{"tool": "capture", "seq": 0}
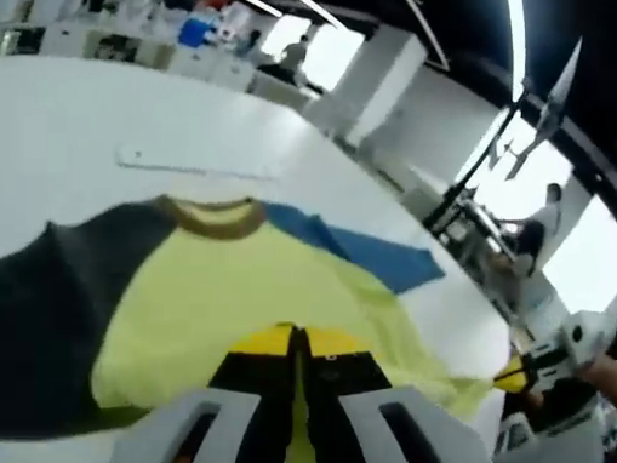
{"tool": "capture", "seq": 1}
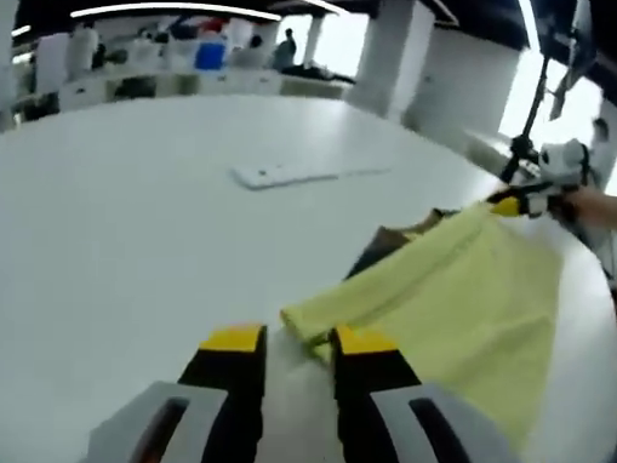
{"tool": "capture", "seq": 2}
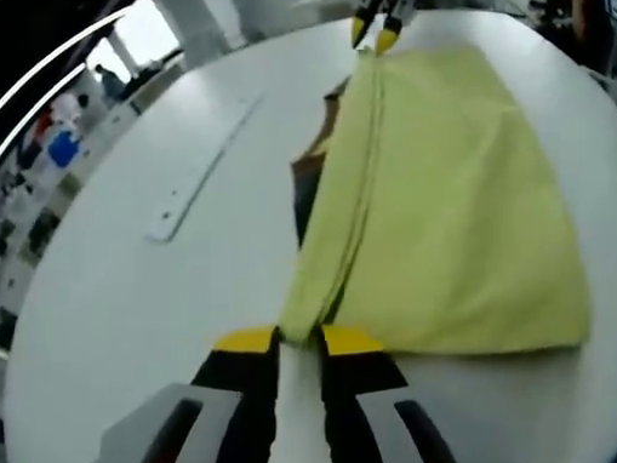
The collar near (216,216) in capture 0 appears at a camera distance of 0.28 m.
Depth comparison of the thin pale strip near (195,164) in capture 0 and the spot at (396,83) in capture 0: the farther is the spot at (396,83) in capture 0.
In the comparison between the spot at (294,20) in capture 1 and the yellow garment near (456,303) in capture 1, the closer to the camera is the yellow garment near (456,303) in capture 1.
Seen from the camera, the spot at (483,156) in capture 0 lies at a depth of 0.75 m.
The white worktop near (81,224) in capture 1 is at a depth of 0.16 m.
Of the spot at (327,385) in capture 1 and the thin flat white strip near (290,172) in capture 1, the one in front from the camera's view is the spot at (327,385) in capture 1.
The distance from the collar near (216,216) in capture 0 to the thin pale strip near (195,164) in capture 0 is 0.12 m.
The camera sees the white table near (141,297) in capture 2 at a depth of 0.20 m.
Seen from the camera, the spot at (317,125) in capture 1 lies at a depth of 0.55 m.
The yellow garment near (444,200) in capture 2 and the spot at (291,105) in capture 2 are 0.24 m apart.
